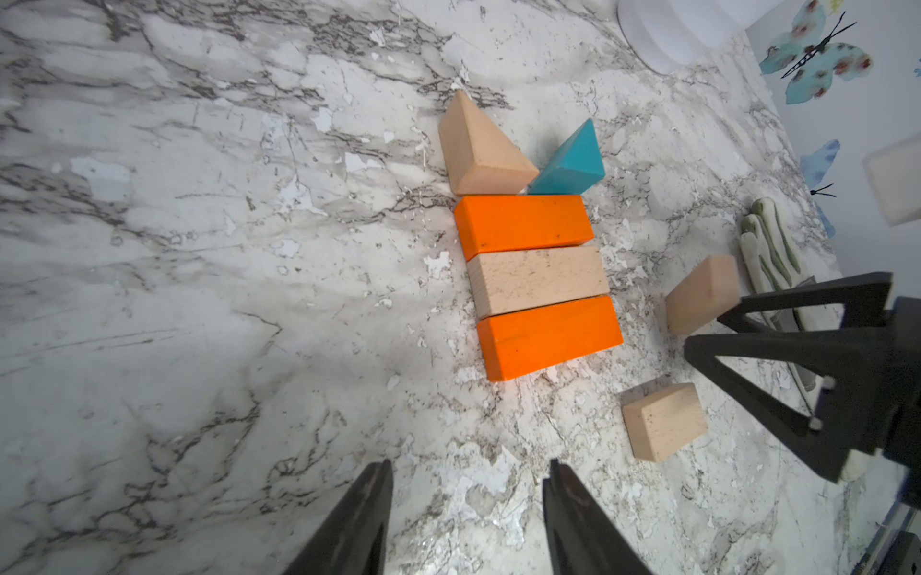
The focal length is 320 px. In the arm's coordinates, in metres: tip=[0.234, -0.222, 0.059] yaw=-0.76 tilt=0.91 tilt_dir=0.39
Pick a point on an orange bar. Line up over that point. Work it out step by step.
Orange bar: at (529, 340)
Going straight down, the gripper lands at: (410, 454)
Offset right in the image: about 0.054 m
Offset up in the image: about 0.047 m
Image right, in the arm's axes = (cos(yaw), sin(yaw)) = (cos(-0.76), sin(-0.76)) = (0.725, -0.689)
Image up, in the arm's axes = (-sin(yaw), cos(yaw)) = (0.689, 0.725)
Move = offset right * image right + offset up * image up = 0.054 * (0.725, -0.689) + 0.047 * (0.689, 0.725) = (0.072, -0.003) m
Goal = tip + move = (0.234, -0.222) + (0.072, -0.003) = (0.306, -0.225) m
Distance to move = sqrt(0.072^2 + (-0.003)^2) = 0.072 m
Lined up to begin with (within 0.02 m)? 0.072 >= 0.02, so no
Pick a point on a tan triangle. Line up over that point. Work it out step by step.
Tan triangle: at (487, 164)
Going straight down, the gripper lands at: (410, 454)
Offset right in the image: about 0.021 m
Offset up in the image: about 0.122 m
Image right, in the arm's axes = (cos(yaw), sin(yaw)) = (cos(-0.76), sin(-0.76)) = (0.725, -0.689)
Image up, in the arm's axes = (-sin(yaw), cos(yaw)) = (0.689, 0.725)
Move = offset right * image right + offset up * image up = 0.021 * (0.725, -0.689) + 0.122 * (0.689, 0.725) = (0.099, 0.074) m
Goal = tip + move = (0.234, -0.222) + (0.099, 0.074) = (0.333, -0.148) m
Distance to move = sqrt(0.099^2 + 0.074^2) = 0.124 m
Lined up to begin with (within 0.02 m)? 0.124 >= 0.02, so no
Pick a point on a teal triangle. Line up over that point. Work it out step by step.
Teal triangle: at (573, 170)
Going straight down, the gripper lands at: (410, 454)
Offset right in the image: about 0.079 m
Offset up in the image: about 0.139 m
Image right, in the arm's axes = (cos(yaw), sin(yaw)) = (cos(-0.76), sin(-0.76)) = (0.725, -0.689)
Image up, in the arm's axes = (-sin(yaw), cos(yaw)) = (0.689, 0.725)
Move = offset right * image right + offset up * image up = 0.079 * (0.725, -0.689) + 0.139 * (0.689, 0.725) = (0.153, 0.046) m
Goal = tip + move = (0.234, -0.222) + (0.153, 0.046) = (0.387, -0.176) m
Distance to move = sqrt(0.153^2 + 0.046^2) = 0.160 m
Lined up to begin with (within 0.02 m)? 0.160 >= 0.02, so no
